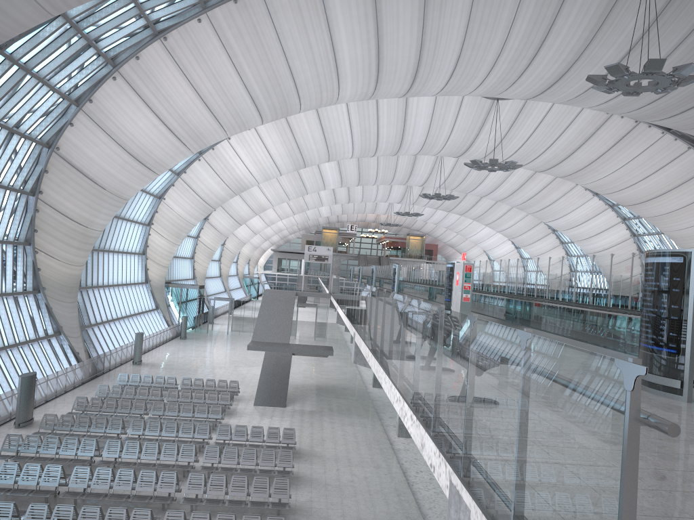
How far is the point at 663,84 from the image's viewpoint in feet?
74.6

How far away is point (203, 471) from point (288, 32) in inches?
707

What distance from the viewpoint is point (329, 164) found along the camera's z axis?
206 ft

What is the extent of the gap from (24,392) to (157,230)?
26.3 meters

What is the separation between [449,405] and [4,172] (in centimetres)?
2487

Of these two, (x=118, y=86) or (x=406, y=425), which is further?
(x=118, y=86)

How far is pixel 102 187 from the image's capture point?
94.6ft

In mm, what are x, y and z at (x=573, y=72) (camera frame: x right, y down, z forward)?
(11352, -9411, 30185)

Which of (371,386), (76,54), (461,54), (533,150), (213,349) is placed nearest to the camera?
(76,54)

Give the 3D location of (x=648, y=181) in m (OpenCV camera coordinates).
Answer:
(23.92, -6.22, 47.73)

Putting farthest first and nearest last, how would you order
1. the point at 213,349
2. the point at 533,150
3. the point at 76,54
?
the point at 533,150 → the point at 213,349 → the point at 76,54

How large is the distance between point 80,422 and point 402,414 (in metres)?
16.6

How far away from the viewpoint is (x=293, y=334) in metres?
52.8

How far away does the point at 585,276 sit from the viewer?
16082 mm

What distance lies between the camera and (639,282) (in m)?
13.4

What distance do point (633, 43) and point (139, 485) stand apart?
27.2 metres

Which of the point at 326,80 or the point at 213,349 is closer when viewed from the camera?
the point at 326,80

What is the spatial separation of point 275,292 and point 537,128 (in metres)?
25.3

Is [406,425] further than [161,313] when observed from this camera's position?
No

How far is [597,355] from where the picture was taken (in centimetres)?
217

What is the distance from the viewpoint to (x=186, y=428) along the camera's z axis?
20.1 meters

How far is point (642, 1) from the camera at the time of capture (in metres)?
25.5

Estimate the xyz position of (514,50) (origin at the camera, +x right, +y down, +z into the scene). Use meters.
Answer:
(7.95, -9.94, 28.49)
